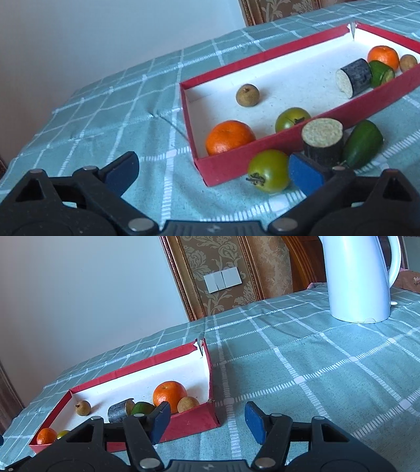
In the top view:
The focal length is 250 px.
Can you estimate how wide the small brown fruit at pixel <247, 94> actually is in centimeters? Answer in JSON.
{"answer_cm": 2.9}
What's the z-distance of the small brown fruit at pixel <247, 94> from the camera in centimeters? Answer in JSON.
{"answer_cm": 28.8}
